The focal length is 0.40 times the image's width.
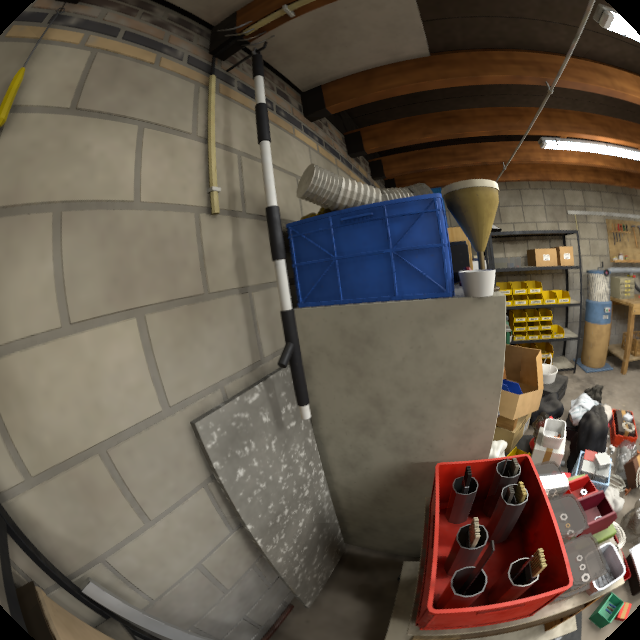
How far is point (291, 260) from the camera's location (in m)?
0.910

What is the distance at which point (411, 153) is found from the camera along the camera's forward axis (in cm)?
185.1

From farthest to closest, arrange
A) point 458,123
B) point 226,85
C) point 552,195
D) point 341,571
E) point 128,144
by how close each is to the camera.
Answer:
point 552,195
point 458,123
point 341,571
point 226,85
point 128,144

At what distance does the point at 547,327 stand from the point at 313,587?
3.213 m

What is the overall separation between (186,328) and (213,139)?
509 mm

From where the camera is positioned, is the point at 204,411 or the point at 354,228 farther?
the point at 354,228

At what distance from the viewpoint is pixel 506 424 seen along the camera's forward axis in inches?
56.13

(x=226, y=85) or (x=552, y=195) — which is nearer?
(x=226, y=85)

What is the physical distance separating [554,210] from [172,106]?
384.2 cm

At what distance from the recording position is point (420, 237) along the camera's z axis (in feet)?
2.088

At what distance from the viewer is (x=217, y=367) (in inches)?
23.50

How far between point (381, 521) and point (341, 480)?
1.016ft

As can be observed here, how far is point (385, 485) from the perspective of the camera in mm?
850

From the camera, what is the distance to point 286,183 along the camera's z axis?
2.913ft

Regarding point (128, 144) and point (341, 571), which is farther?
point (341, 571)

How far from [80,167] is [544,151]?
2.828 metres

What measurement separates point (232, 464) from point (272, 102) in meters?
1.294

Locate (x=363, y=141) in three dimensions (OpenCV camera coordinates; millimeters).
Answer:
(300, -1233, 1473)

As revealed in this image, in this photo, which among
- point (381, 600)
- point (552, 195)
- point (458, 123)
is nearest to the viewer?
point (381, 600)

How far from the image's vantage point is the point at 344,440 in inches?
34.92

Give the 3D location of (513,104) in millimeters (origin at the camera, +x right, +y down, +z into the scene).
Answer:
(1652, -1840, 1193)

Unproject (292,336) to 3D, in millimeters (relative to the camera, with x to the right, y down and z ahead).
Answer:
(-68, 41, 637)

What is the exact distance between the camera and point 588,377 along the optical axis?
1813mm
